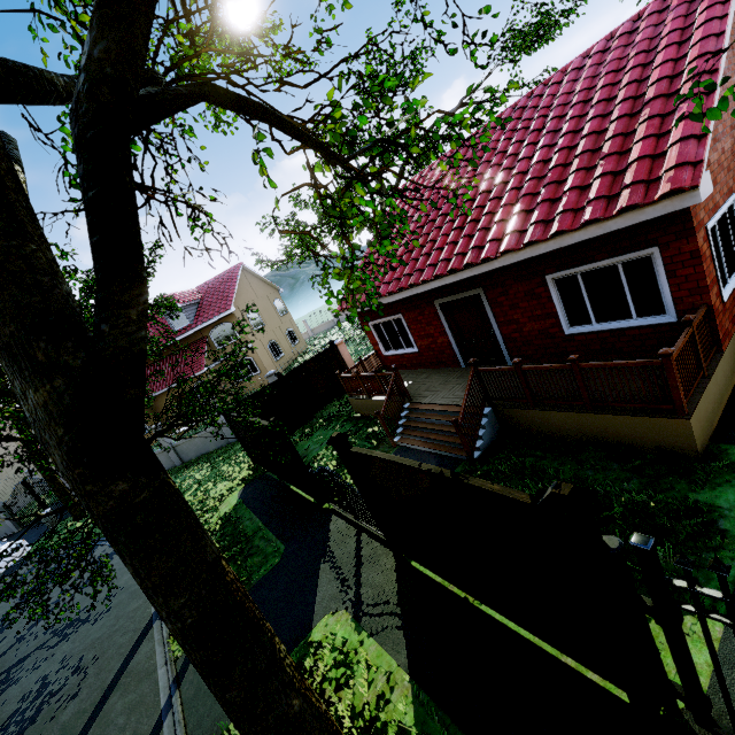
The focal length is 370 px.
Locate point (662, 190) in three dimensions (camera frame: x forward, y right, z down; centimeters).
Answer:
(534, 428, -258)

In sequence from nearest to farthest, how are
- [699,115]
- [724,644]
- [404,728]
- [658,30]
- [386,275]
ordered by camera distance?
1. [699,115]
2. [724,644]
3. [404,728]
4. [658,30]
5. [386,275]

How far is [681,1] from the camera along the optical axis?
722 centimetres

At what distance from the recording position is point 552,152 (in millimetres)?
8117

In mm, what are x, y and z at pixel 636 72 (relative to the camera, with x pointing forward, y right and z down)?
(7141, 5233, -5724)

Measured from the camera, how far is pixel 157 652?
757 centimetres

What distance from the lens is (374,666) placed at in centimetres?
512

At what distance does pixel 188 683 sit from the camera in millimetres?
6457

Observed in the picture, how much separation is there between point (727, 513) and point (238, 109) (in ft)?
22.8

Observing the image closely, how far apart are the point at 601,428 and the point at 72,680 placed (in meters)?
12.0

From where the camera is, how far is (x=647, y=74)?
700 cm

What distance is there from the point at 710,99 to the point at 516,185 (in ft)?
11.1

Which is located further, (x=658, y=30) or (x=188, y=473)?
(x=188, y=473)

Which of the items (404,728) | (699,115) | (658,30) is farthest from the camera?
(658,30)

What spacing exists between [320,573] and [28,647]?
955 centimetres

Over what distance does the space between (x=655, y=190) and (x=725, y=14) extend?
3781mm

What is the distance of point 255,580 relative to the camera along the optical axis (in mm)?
8047

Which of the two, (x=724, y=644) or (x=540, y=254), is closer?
(x=724, y=644)

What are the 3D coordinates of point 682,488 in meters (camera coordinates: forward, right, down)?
(5.27, 4.52, 1.74)

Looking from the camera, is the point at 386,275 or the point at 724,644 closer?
the point at 724,644

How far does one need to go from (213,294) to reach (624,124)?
28774 mm

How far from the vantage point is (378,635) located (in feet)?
18.0

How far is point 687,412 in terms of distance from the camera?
5.42 meters
